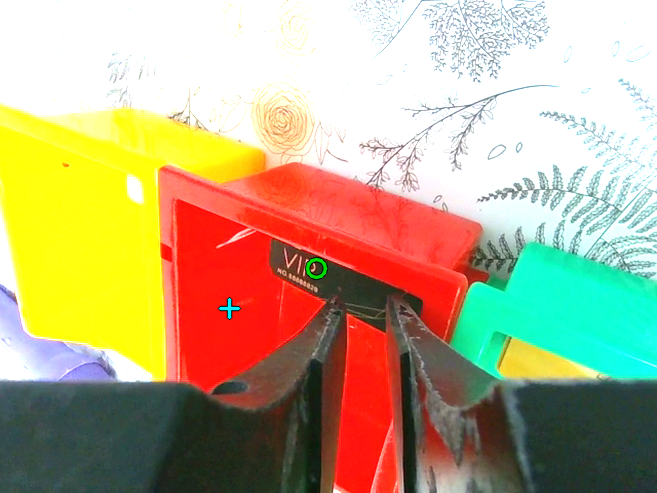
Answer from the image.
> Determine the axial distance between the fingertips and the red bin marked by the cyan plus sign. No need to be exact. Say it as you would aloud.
Four centimetres.
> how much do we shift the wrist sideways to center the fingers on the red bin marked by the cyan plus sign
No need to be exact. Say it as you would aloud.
Left by seven centimetres.
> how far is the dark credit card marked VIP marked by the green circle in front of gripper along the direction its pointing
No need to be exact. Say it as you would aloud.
Five centimetres.
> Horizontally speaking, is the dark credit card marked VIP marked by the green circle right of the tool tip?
No.
